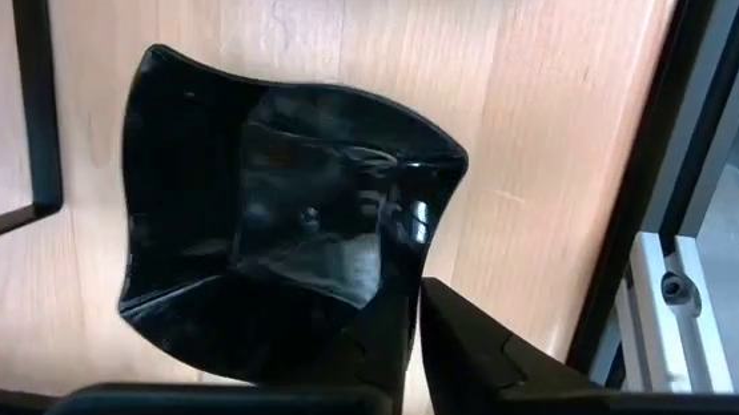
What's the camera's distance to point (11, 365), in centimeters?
16.6 cm.

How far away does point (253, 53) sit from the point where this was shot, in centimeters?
The camera is 13.4 cm from point (253, 53).

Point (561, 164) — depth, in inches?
Close to 5.6 in.

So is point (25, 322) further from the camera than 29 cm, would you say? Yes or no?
No

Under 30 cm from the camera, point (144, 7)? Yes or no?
Yes

